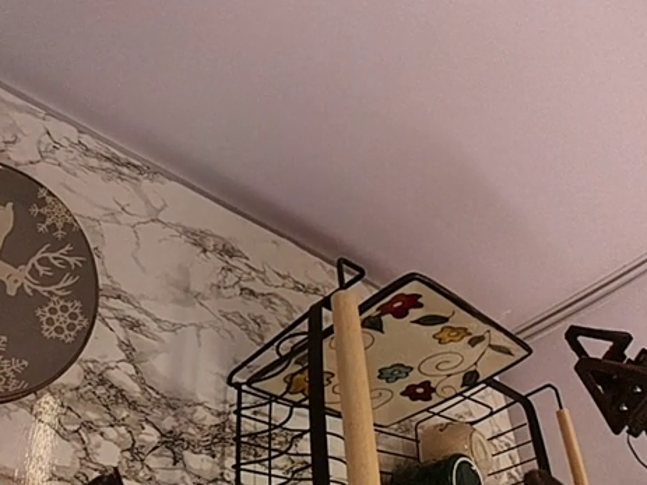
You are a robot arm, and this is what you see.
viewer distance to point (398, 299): 0.358m
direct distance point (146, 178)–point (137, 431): 0.295m
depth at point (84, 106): 0.493m
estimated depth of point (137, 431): 0.355m
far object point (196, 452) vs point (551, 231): point (551, 231)
